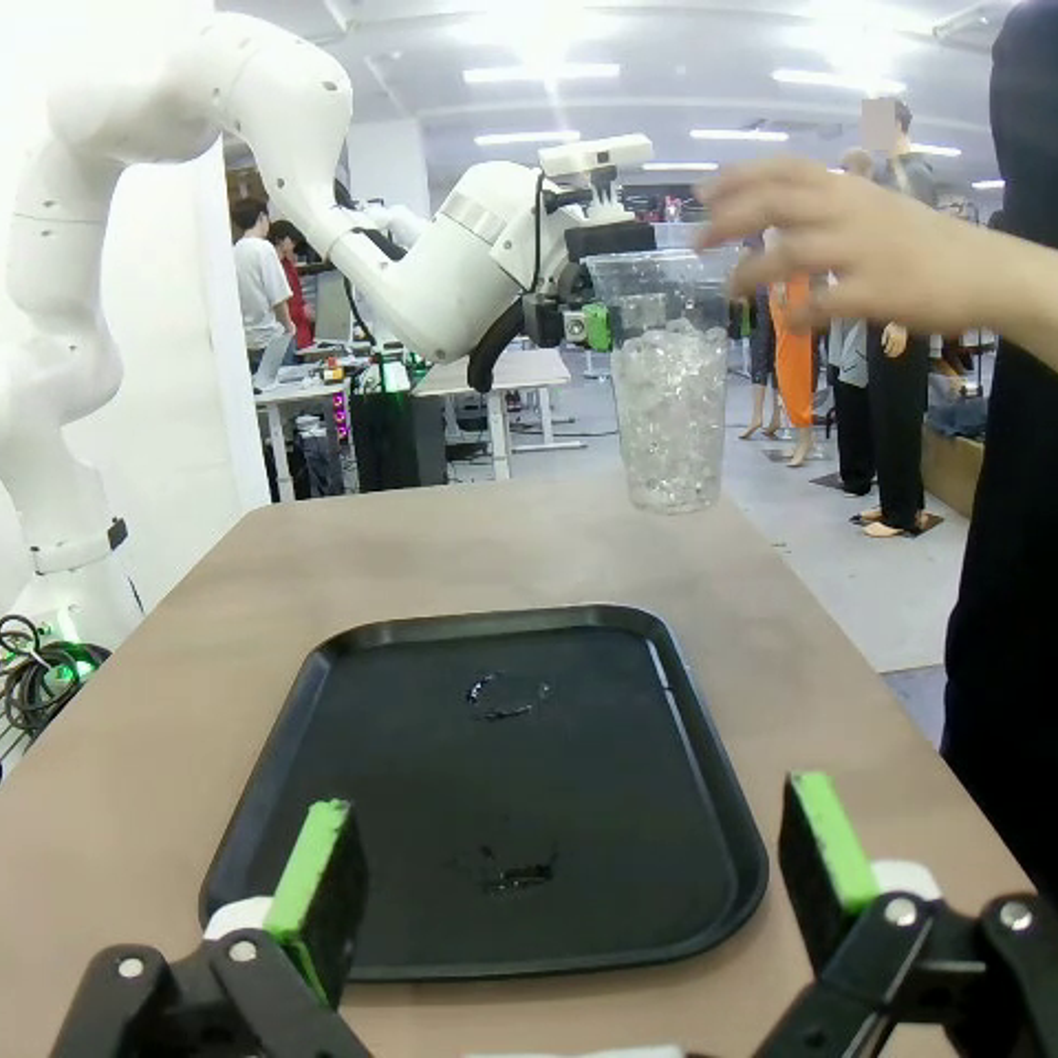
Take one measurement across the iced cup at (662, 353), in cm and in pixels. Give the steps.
Physical size ≈ 14.6 cm
Endpoints: (662, 252), (662, 512)
Size in pixels = 512 - 252 = 260 px
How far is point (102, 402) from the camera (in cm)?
86.6
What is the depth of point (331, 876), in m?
0.120
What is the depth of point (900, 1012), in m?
0.085
